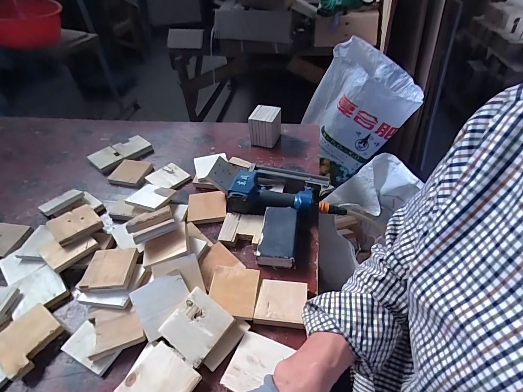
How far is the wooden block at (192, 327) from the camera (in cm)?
48.6
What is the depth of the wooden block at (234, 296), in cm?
54.0
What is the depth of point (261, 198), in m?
0.682
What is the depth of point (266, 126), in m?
0.868
